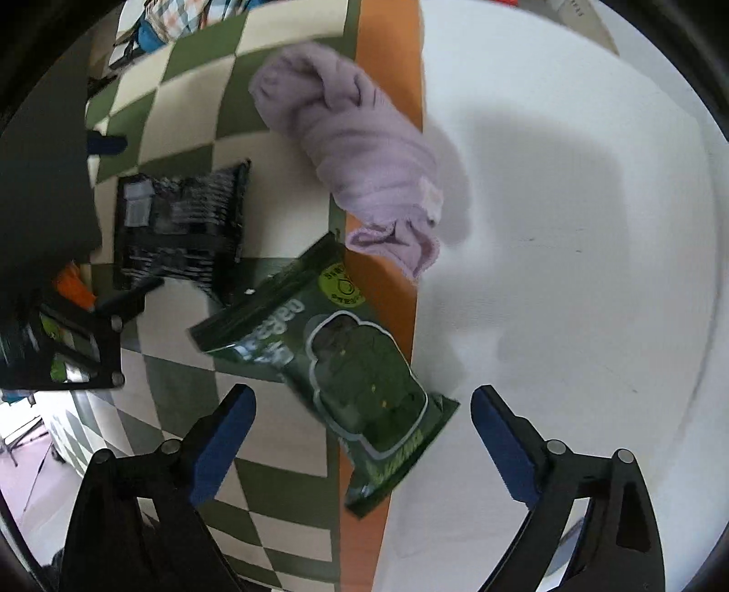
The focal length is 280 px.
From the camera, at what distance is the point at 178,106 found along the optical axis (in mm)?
122

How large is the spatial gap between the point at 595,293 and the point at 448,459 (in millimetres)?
129

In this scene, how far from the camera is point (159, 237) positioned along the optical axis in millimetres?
121

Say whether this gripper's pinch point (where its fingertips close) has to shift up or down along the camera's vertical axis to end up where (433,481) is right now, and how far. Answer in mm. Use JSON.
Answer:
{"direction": "down", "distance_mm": 73}

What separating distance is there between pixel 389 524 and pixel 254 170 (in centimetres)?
25.0

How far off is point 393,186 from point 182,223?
105mm

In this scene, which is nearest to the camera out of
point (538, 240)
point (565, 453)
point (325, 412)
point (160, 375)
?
point (565, 453)

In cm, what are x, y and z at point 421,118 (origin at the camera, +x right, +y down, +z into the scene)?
(2.8, -9.1, 11.0)

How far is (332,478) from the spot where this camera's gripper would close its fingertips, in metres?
0.084

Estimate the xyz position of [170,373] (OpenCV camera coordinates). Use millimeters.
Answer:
(-137, 46, 163)

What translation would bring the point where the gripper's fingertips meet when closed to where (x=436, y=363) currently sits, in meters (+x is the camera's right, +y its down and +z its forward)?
(0.036, -0.010, 0.005)

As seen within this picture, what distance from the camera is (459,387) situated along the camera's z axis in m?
0.135

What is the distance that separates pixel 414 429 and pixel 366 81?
0.136m

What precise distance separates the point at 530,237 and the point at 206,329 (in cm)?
14.5

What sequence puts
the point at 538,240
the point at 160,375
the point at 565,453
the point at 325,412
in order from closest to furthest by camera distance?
1. the point at 565,453
2. the point at 325,412
3. the point at 538,240
4. the point at 160,375

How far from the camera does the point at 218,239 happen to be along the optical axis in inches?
4.61

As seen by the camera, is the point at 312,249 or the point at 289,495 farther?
the point at 289,495

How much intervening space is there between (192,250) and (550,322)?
18.5 cm

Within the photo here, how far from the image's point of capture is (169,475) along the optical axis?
0.167 ft

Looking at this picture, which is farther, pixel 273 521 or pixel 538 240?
pixel 273 521

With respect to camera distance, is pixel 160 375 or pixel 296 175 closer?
pixel 296 175

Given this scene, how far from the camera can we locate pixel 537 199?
0.111 m

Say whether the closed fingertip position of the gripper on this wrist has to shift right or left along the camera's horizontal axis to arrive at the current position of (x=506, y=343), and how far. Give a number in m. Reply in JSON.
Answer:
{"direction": "right", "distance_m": 0.072}

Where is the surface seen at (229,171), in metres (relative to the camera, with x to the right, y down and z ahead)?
(-0.064, -0.067, 0.114)

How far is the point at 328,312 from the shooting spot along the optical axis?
106 millimetres

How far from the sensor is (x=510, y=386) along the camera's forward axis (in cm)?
13.1

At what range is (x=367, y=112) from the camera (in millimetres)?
78
